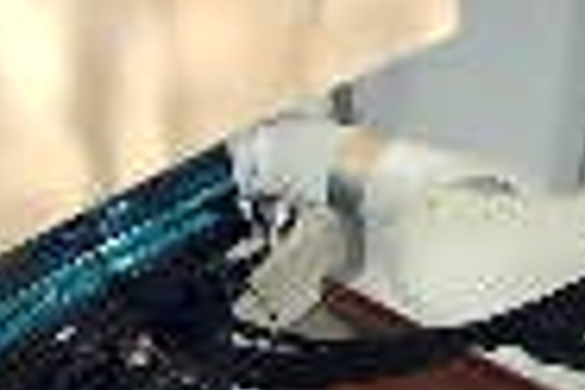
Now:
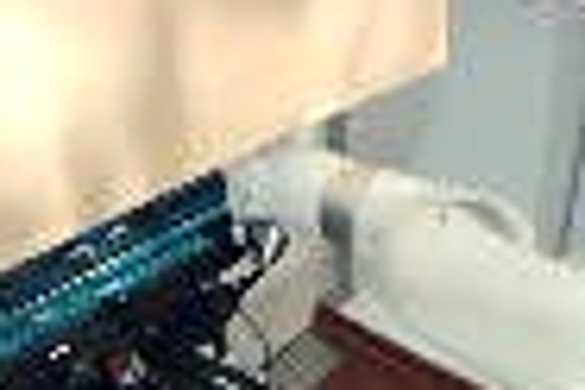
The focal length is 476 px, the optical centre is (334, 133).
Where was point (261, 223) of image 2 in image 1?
[267, 198]
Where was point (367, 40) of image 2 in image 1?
[372, 6]
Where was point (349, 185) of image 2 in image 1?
[357, 157]
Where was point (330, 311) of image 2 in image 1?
[340, 286]
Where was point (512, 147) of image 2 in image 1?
[521, 120]
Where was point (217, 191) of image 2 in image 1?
[222, 166]
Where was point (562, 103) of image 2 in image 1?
[572, 75]
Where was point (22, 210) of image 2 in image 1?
[18, 193]
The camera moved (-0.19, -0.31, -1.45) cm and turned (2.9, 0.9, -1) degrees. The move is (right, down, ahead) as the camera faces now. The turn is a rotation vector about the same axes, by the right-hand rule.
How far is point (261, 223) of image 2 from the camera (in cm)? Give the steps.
Same point in image 1: (267, 198)
Lens distortion: small
Corrected for the turn = (267, 198) rotated by (-2.9, -0.9, 1) degrees = (257, 222)
Parallax in x = 257 - 261 = -4 px, too small to triangulate
Estimated depth ≈ 55.4 cm
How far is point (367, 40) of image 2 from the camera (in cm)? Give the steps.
Same point in image 1: (372, 6)
Lens distortion: small
Corrected for the turn = (372, 6) rotated by (-2.9, -0.9, 1) degrees = (366, 32)
Parallax in y = 32 - 40 = -8 px, too small to triangulate
Estimated depth ≈ 60.9 cm
